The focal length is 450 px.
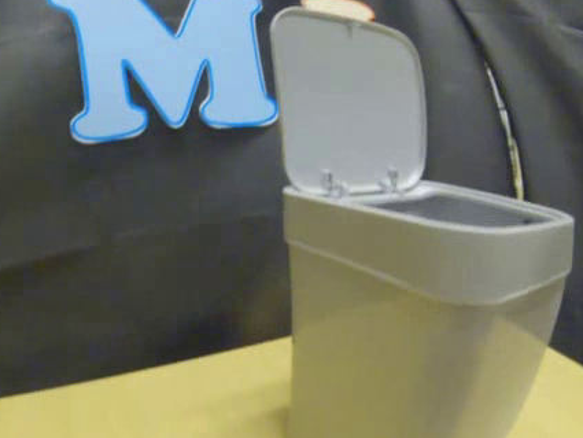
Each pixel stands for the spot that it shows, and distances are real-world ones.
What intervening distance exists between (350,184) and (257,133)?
42.1 cm

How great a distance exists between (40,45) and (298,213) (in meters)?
0.584

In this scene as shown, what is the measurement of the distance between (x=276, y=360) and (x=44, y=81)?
0.701 metres

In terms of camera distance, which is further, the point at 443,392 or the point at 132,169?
the point at 132,169

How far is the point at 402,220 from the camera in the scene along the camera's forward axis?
33.7 centimetres

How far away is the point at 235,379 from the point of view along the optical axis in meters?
0.696

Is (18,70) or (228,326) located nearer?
(18,70)

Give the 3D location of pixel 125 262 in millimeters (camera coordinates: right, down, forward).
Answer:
(-300, 88, 751)

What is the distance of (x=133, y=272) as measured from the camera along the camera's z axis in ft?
2.498

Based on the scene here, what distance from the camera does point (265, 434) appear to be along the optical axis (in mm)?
555

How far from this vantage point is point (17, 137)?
2.075 ft

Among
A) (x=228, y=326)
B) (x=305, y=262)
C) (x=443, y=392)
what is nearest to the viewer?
(x=443, y=392)

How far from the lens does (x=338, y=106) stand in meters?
0.528

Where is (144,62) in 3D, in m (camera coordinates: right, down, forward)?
(-0.237, -0.349, 0.770)

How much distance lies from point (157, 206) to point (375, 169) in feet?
1.390

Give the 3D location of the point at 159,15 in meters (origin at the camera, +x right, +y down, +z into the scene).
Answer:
(-0.199, -0.477, 0.789)

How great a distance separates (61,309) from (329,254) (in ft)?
1.744

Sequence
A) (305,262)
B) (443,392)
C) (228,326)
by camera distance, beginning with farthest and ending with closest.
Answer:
(228,326)
(305,262)
(443,392)

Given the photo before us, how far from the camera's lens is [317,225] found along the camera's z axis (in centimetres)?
42.3

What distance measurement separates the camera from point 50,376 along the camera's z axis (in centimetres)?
66.4

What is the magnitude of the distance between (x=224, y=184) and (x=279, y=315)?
1.115 ft

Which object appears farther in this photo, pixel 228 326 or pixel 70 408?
pixel 228 326

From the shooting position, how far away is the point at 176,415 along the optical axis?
1.899ft
